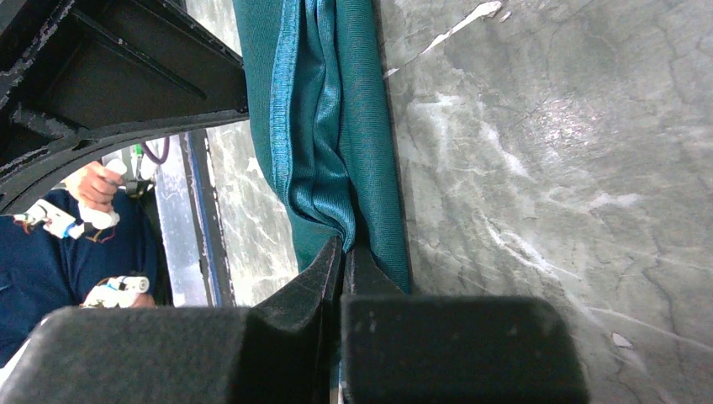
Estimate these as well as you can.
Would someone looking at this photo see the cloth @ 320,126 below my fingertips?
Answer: No.
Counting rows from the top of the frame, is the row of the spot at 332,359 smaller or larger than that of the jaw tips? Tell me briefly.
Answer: The row number is larger for the spot at 332,359.
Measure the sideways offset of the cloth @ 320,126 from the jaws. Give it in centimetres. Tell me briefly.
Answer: 1.1 centimeters to the left.
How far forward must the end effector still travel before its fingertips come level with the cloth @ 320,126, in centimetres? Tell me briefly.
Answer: Approximately 3.0 centimeters.
